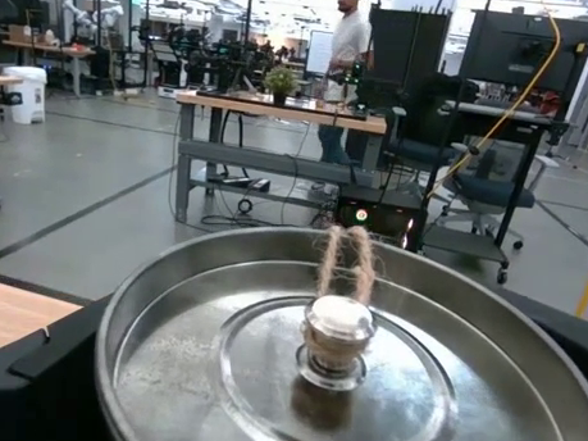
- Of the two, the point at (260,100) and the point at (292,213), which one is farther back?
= point at (292,213)
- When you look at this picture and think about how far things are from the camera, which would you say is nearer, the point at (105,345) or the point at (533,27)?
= point at (105,345)
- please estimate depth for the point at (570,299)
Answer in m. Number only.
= 2.57
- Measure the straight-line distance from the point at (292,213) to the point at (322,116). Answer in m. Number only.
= 0.82
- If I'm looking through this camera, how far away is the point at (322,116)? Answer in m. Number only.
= 2.30
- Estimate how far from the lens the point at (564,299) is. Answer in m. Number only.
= 2.56
